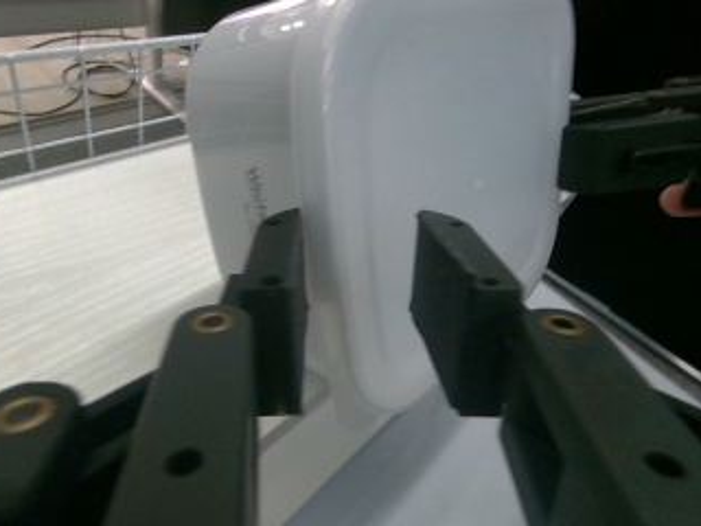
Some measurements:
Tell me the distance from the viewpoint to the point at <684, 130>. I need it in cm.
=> 16.9 cm
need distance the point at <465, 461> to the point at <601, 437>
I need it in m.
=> 0.368 m
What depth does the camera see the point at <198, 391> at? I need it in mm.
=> 60 mm
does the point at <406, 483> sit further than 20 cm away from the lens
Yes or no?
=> yes
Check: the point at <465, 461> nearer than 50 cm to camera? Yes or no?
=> yes
